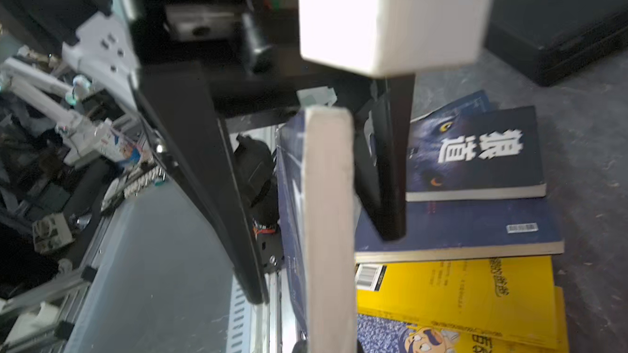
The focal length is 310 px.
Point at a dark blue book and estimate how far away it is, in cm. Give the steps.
Position in the image: (458, 229)
Edge pixels: (457, 200), (459, 259)
Apparent size = √((459 − 457)² + (259 − 200)²) = 59 px
Real size ≈ 6.9 cm
Distance = focal length × real size / apparent size = 310 × 6.9 / 59 = 36.3 cm
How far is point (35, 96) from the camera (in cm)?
102.9
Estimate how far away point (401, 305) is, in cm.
31.6
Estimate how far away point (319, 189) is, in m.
0.065
